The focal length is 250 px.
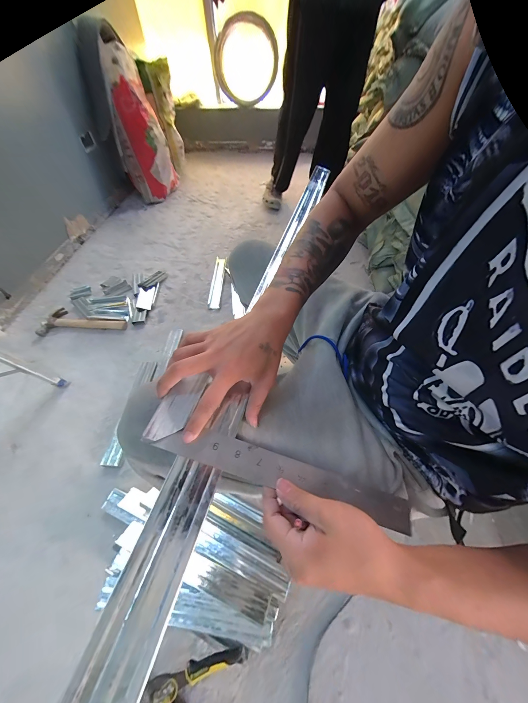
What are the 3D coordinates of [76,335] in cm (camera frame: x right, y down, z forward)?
(-70.8, -6.0, 94.3)

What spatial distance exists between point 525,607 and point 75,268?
62.08 inches

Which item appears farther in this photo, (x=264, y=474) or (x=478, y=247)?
(x=264, y=474)

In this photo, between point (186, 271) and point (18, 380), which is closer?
point (18, 380)

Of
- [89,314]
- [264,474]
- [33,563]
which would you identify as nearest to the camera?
[264,474]

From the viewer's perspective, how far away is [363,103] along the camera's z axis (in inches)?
49.02

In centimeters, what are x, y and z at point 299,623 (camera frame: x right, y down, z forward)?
(7.2, 54.9, 50.5)

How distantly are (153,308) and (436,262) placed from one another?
100.6 centimetres

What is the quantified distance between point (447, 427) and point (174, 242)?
4.509 ft

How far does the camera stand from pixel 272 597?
479mm

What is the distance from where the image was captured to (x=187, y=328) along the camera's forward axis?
955 millimetres

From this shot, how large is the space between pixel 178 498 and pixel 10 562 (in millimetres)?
693

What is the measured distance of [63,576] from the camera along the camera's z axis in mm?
560

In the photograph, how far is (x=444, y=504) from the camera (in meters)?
0.324

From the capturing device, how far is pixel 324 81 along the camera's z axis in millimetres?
1029

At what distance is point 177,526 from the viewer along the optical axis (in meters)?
0.231

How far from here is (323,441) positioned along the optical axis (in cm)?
31.7

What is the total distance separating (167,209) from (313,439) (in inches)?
64.76

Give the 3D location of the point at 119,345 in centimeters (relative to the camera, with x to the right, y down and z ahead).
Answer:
(-52.8, -2.3, 91.6)

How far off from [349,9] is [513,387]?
1457mm

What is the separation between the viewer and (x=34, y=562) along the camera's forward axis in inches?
22.65

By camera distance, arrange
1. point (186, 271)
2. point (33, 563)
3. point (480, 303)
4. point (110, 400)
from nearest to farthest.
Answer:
point (480, 303), point (33, 563), point (110, 400), point (186, 271)

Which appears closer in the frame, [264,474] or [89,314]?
[264,474]
